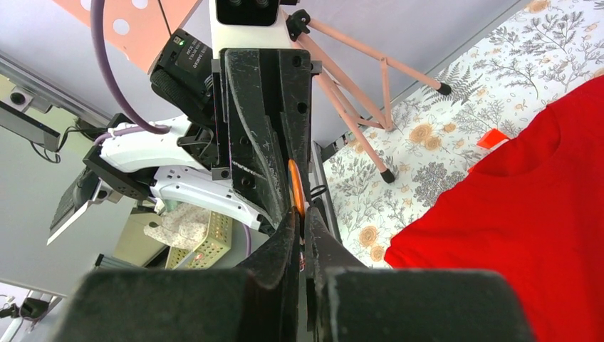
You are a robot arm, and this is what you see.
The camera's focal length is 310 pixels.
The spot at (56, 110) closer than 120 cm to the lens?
Yes.

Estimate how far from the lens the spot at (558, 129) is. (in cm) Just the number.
39.7

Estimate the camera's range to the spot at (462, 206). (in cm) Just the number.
42.9

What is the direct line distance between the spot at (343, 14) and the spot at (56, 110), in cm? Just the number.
67.5

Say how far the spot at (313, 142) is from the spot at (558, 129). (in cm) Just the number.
54.3

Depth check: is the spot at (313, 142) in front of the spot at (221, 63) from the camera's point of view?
No.

